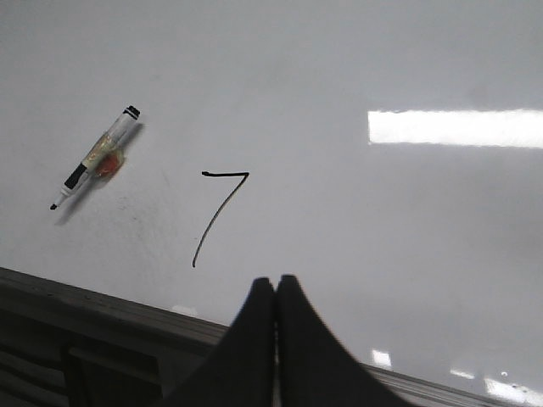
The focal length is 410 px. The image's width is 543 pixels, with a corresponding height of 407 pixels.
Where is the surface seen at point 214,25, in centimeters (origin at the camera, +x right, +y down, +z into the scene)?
(-7.0, -19.4, 48.0)

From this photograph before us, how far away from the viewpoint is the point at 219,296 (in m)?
0.37

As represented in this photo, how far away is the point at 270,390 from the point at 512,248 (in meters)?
0.29

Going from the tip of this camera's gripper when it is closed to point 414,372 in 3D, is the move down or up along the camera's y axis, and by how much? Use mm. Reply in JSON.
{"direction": "down", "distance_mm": 95}

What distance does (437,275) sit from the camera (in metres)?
0.31

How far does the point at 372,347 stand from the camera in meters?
0.31

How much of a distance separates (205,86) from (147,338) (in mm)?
265

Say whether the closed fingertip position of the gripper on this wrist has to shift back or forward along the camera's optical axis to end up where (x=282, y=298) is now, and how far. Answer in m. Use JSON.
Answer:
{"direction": "back", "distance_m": 0.021}

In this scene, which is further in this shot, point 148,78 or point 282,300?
point 148,78

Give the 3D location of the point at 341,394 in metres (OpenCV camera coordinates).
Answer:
(0.010, 0.030, 0.062)

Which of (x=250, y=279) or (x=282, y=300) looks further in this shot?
(x=250, y=279)

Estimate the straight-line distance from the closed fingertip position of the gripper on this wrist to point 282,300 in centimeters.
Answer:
2.2

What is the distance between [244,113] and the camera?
42.5 cm

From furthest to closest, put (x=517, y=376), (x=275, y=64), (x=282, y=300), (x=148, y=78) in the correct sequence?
(x=148, y=78) → (x=275, y=64) → (x=517, y=376) → (x=282, y=300)

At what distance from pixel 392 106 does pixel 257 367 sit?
0.34m

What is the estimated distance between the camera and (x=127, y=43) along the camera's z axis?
51.9 cm

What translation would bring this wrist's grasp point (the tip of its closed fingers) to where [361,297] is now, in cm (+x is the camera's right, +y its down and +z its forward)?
(6.7, 4.8, 20.9)

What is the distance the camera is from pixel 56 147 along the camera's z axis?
0.50 meters

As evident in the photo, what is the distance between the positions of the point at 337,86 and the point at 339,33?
61mm

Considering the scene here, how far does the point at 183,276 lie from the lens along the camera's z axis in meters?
0.39

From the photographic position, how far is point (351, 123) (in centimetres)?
38.0

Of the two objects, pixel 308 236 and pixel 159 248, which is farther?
pixel 159 248

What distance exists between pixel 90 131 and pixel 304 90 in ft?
0.85

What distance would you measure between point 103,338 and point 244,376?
425 mm

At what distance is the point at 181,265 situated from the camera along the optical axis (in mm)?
390

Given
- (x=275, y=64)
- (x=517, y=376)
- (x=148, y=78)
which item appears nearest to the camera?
(x=517, y=376)

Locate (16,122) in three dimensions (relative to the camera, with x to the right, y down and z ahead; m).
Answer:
(-0.330, -0.092, 0.535)
